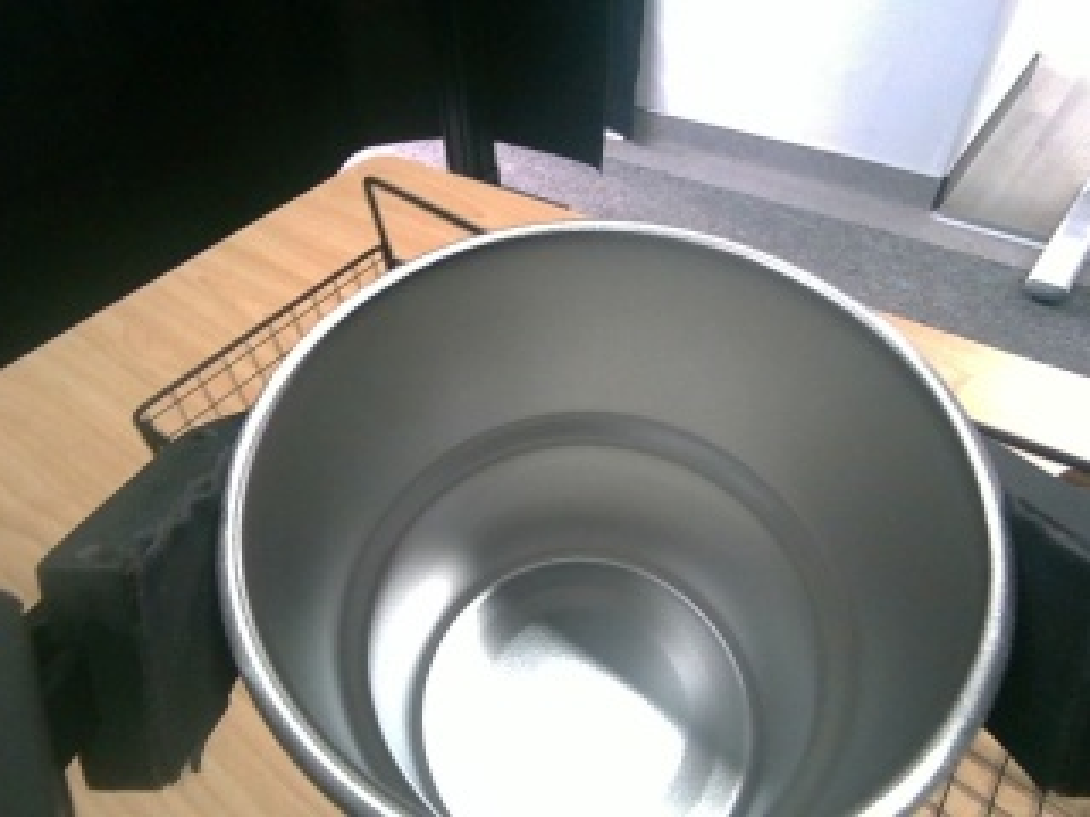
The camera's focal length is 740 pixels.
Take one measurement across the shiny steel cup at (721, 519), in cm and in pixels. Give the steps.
Physical span ≈ 7.5 cm
Endpoints: (226, 519), (999, 519)
Span in pixels = 999 - 226 = 773 px
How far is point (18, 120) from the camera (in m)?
1.018
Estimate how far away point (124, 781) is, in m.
0.067
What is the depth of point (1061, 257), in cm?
142.3
